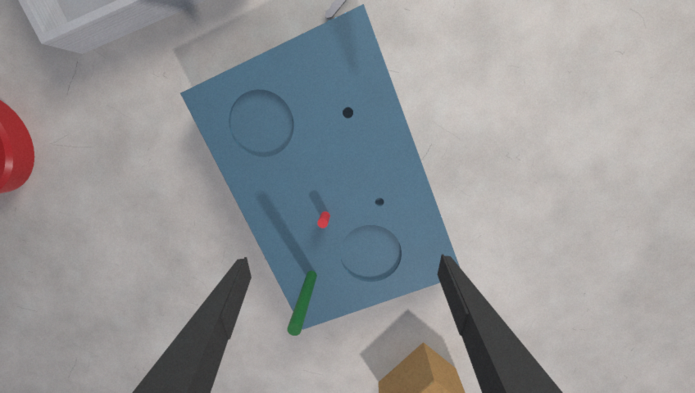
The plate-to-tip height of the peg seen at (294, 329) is 7 cm.
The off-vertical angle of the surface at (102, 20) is 1 degree.
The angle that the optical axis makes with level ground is 76 degrees.
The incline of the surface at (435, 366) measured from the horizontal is 90 degrees.
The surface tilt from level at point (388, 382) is 90 degrees.
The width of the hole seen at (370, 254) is 5 cm.
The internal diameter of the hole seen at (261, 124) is 5 cm.
